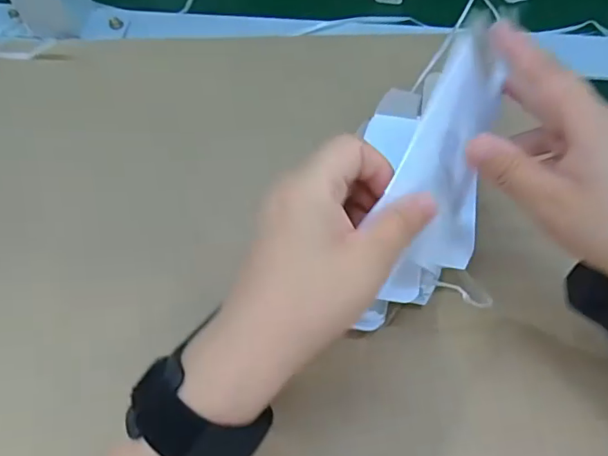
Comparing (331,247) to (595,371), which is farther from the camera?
(595,371)

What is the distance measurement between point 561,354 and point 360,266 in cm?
18.0

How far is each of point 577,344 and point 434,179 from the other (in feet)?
0.507

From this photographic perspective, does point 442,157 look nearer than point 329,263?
No

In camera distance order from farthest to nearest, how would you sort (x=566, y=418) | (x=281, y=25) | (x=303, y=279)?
(x=281, y=25), (x=566, y=418), (x=303, y=279)

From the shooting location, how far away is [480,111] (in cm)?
27.6

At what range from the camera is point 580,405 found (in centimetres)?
29.2

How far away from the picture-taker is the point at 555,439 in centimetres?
28.8

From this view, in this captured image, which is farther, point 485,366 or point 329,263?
point 485,366

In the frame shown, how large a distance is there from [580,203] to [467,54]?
3.61 inches

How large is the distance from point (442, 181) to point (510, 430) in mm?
159

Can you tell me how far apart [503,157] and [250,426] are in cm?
16.6

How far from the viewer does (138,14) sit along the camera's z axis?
470mm

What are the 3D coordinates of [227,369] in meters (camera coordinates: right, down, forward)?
(-0.029, 0.057, 0.210)

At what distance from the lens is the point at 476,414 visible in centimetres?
30.6

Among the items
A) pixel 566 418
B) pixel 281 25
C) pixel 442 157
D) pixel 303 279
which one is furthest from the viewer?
pixel 281 25

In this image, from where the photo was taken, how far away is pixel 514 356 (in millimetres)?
315

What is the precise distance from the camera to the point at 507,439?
0.296 m

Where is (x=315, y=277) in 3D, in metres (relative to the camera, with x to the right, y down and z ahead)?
(0.006, 0.020, 0.208)

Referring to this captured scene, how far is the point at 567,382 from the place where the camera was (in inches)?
11.83

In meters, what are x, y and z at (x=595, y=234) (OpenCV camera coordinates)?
(0.130, 0.003, 0.213)

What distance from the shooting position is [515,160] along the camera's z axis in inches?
9.02

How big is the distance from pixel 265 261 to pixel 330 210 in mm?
35
